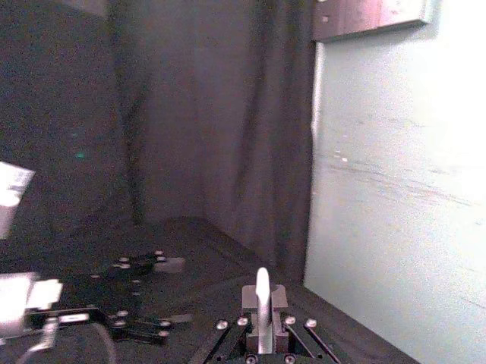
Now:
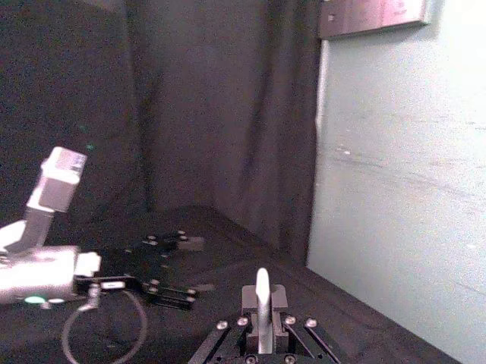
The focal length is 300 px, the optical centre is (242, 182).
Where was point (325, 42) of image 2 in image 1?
[320, 44]
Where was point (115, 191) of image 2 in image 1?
[99, 202]
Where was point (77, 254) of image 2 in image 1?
[33, 283]
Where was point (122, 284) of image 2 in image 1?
[85, 316]
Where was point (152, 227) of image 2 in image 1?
[138, 241]
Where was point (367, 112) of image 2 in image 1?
[365, 117]
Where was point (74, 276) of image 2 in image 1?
[26, 309]
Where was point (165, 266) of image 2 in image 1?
[136, 293]
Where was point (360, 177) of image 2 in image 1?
[359, 185]
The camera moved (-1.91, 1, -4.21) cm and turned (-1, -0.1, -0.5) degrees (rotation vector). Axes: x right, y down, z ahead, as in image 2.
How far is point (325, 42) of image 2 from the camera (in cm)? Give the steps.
In image 1: (320, 44)
Lens distortion: small
With the camera's turn undone = (320, 44) rotated by (1, 0.1, 0.5) degrees = (322, 38)
Shift in y = 38 - 42 = -4 px, too small to triangulate
Estimated depth ≈ 80.4 cm
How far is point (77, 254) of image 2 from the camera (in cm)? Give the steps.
In image 1: (33, 283)
Lens distortion: small
With the camera's turn undone = (33, 283) rotated by (1, 0.1, 0.5) degrees = (34, 275)
Shift in x = 34 - 77 = -43 px
Pixels from centre = 34 - 242 = -208 px
Depth = (focal length · move right - pixels from centre · move ahead) / shift = (300 · (-1.91) - (-208) · (-4.21)) / (-43) = (-573 - 875.68) / (-43) = -1448.68 / (-43) = 33.7 cm
